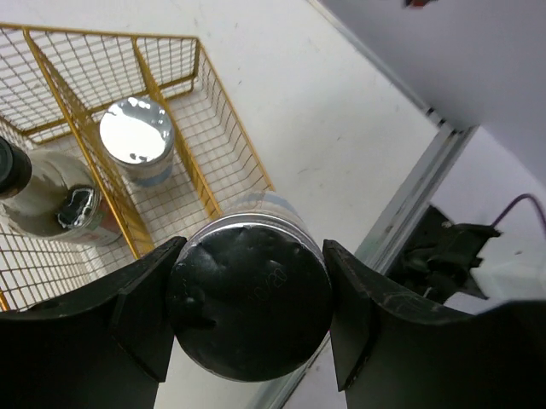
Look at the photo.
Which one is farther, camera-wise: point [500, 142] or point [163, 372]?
point [500, 142]
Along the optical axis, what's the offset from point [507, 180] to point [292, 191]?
about -98 mm
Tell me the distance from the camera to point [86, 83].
about 441 mm
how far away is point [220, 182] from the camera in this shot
about 470 mm
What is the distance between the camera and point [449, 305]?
about 527 mm
